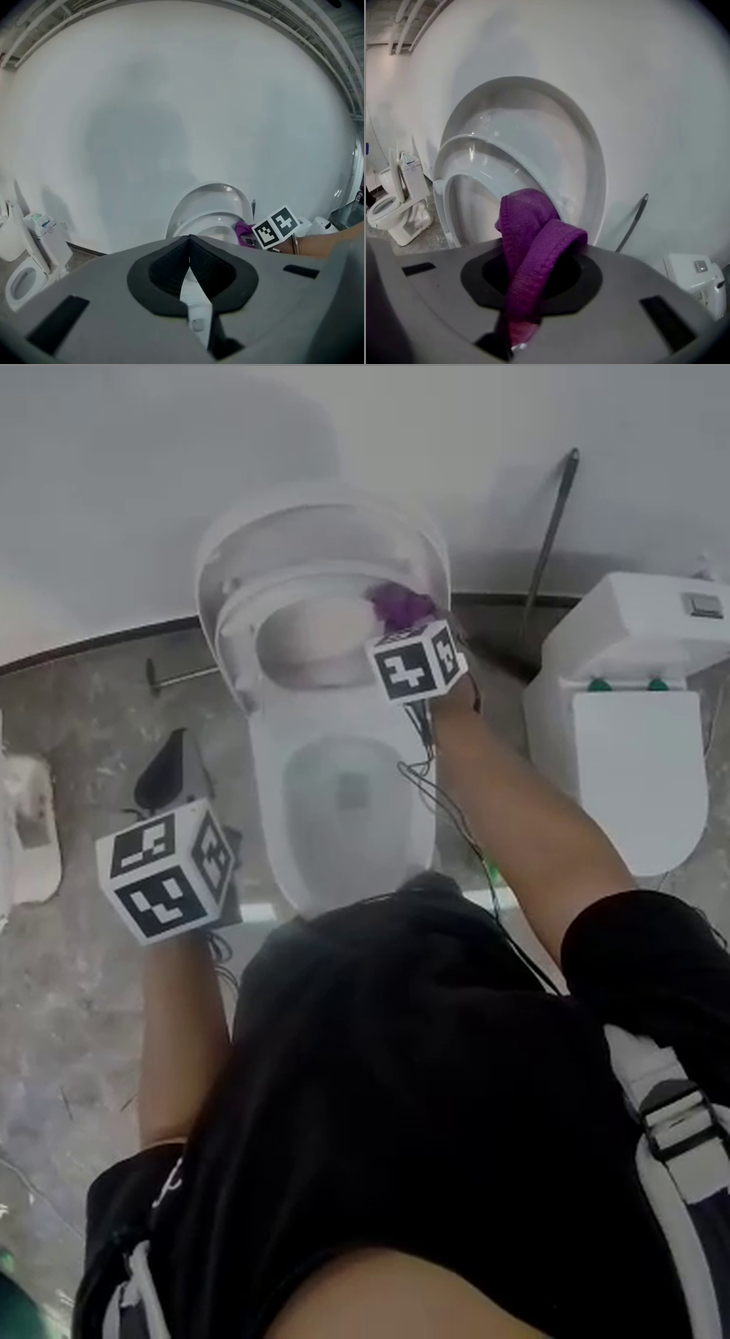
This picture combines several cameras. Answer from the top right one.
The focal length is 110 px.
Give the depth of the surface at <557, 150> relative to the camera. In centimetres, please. 17.0 cm
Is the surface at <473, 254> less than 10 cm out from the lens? yes
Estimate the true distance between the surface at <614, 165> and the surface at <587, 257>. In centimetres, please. 17.6 cm
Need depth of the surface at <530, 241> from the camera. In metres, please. 0.082 m
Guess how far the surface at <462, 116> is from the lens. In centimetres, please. 15.3 cm
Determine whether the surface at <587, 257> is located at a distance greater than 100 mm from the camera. no
